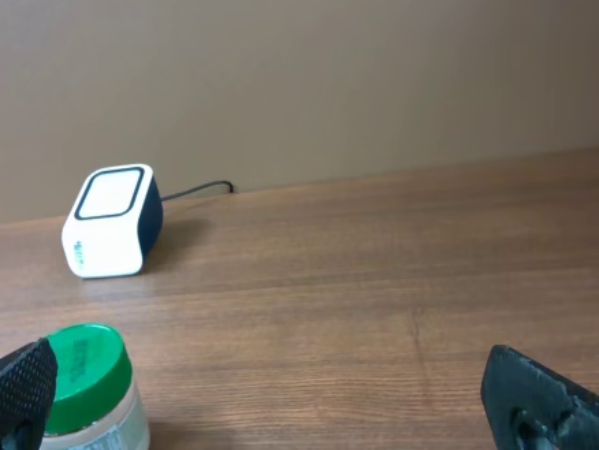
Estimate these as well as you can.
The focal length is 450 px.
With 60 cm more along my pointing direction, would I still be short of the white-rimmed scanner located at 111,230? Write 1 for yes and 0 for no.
0

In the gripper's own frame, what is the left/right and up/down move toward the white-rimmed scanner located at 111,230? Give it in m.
left 0.171 m and down 0.153 m

